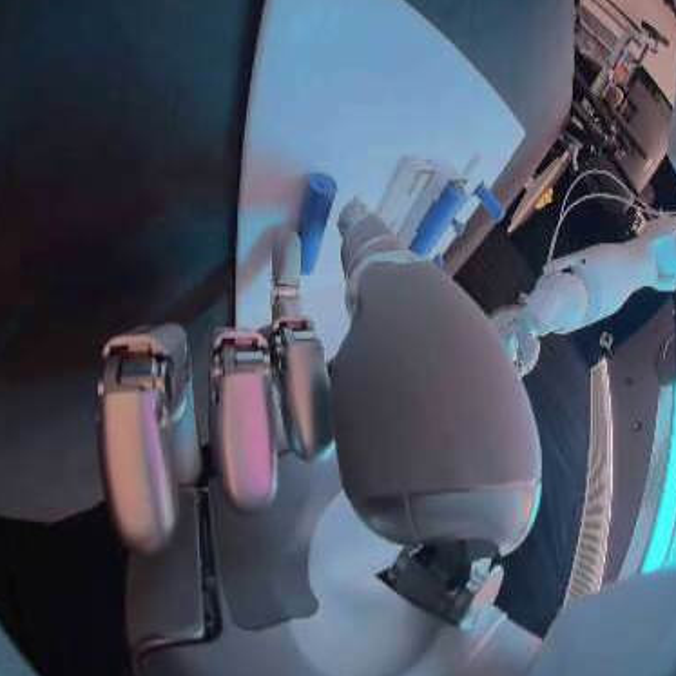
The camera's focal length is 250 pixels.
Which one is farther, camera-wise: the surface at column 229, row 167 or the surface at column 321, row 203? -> the surface at column 321, row 203
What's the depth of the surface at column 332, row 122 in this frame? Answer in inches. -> 3.6in
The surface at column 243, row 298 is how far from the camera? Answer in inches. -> 5.7in
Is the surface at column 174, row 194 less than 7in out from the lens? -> yes
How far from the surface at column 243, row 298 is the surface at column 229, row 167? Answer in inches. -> 2.9in
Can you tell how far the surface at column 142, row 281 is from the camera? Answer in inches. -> 3.5in
